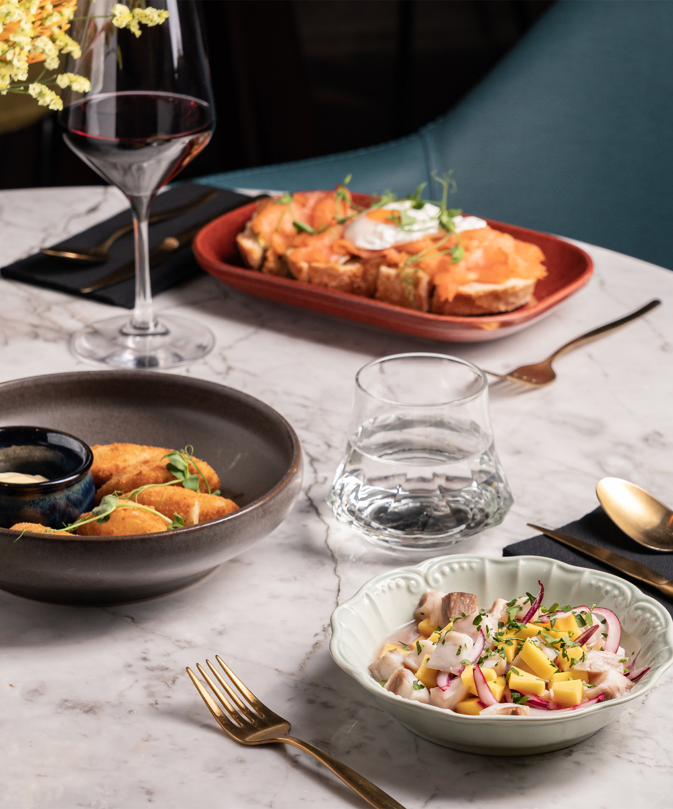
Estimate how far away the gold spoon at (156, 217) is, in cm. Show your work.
Edges: (43, 253), (218, 192)
Real span across the view ≈ 12.2 cm
Apparent span = √((218 - 43)² + (253 - 192)²) = 185 px
Focal length ≈ 2250 px
Depth = focal length · real span / apparent span = 2250 · 12.2 / 185 = 148.4 cm
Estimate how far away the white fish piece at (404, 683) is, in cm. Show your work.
Edges: (390, 676), (430, 696)
Real span across the view ≈ 2.0 cm
Apparent span = √((430 - 390)² + (696 - 676)²) = 45 px
Depth = focal length · real span / apparent span = 2250 · 2.0 / 45 = 100.0 cm
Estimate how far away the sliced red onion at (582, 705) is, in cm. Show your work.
Edges: (557, 712), (604, 694)
Real span across the view ≈ 2.2 cm
Apparent span = √((604 - 557)² + (712 - 694)²) = 50 px
Depth = focal length · real span / apparent span = 2250 · 2.2 / 50 = 99.0 cm
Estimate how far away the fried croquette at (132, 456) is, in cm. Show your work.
Edges: (95, 484), (170, 449)
Real span across the view ≈ 4.2 cm
Apparent span = √((170 - 95)² + (484 - 449)²) = 83 px
Depth = focal length · real span / apparent span = 2250 · 4.2 / 83 = 113.9 cm
